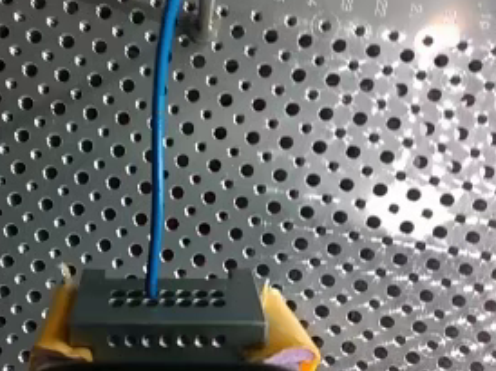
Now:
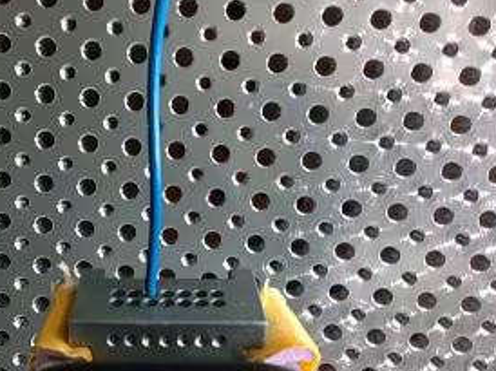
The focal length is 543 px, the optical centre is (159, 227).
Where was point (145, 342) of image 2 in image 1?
moved
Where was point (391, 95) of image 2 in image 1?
[313, 261]
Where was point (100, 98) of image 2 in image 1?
[111, 246]
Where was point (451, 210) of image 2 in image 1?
[354, 344]
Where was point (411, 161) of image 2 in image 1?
[326, 308]
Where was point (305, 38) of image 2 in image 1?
[256, 219]
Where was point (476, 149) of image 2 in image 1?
[371, 303]
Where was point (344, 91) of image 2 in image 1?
[282, 255]
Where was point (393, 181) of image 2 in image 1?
[314, 321]
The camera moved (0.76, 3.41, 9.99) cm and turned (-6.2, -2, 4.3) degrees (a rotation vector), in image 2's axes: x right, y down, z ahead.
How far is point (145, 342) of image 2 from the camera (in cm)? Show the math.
Same point in image 1: it moved, so can't triangulate
Depth ≈ 11.2 cm
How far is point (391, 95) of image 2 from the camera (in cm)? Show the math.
Same point in image 1: (313, 261)
Lens distortion: small
With the camera's turn undone = (313, 261) rotated by (6.2, 2, -4.3) degrees = (334, 190)
Shift in y = 190 - 95 = 95 px
Pixels from centre = 190 - 227 = -37 px
Depth = (focal length · move down - pixels from centre · move ahead) / shift = (543 · 3.41 - (-37) · 9.99) / 95 = (1851.63 - (-369.63)) / 95 = 2221.26 / 95 = 23.4 cm
